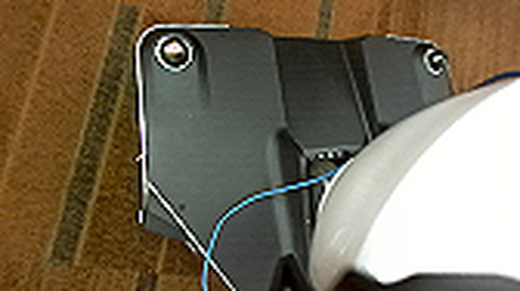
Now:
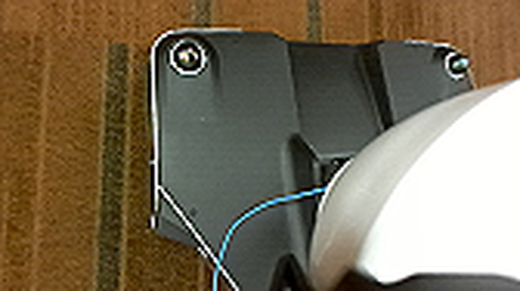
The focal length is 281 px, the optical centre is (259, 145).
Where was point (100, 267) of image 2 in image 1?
[65, 219]
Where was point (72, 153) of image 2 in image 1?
[62, 100]
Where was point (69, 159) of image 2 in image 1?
[57, 105]
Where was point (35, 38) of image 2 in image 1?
out of view
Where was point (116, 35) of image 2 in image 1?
out of view
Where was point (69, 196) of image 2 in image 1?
[49, 141]
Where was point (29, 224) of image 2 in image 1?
out of view
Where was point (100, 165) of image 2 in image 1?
[87, 118]
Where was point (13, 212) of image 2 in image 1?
out of view
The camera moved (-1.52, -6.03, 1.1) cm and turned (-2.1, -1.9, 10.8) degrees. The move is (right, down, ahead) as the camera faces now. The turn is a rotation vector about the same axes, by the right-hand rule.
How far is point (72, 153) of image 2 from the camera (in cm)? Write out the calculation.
Same point in image 1: (62, 100)
Lens distortion: small
With the camera's turn undone = (62, 100) rotated by (2.1, 1.9, -10.8) degrees = (69, 127)
Parallax in y = 127 − 153 = -26 px
Pixels from centre = 127 − 145 = -18 px
Depth = (focal length × move down − pixels from centre × move ahead) ÷ parallax = (281 × (-6.03) − (-18) × 1.1) ÷ (-26) = (-1694.43 − (-19.8)) ÷ (-26) = -1674.63 ÷ (-26) = 64.4 cm
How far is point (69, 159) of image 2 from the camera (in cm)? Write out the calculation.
Same point in image 1: (57, 105)
Lens distortion: small
With the camera's turn undone = (57, 105) rotated by (2.1, 1.9, -10.8) degrees = (65, 133)
Parallax in y = 133 − 159 = -26 px
Pixels from centre = 133 − 145 = -12 px
Depth = (focal length × move down − pixels from centre × move ahead) ÷ parallax = (281 × (-6.03) − (-12) × 1.1) ÷ (-26) = (-1694.43 − (-13.2)) ÷ (-26) = -1681.23 ÷ (-26) = 64.7 cm
